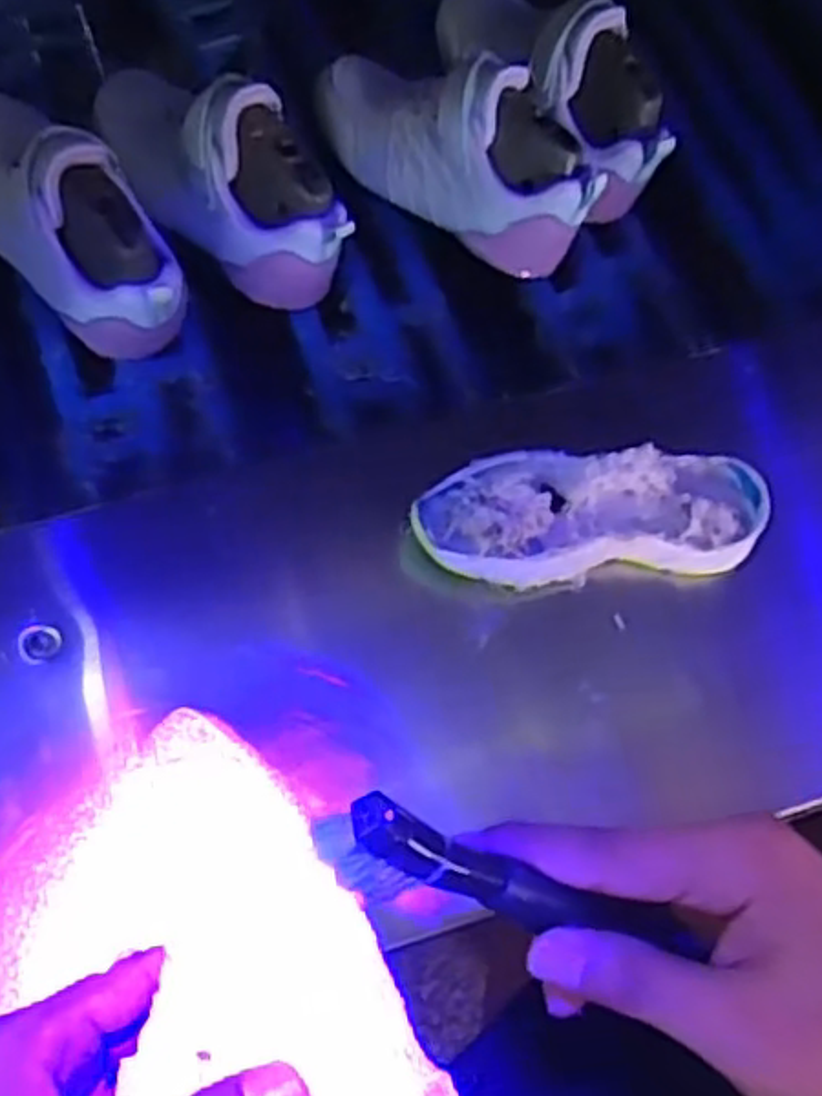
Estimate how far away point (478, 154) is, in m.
0.583
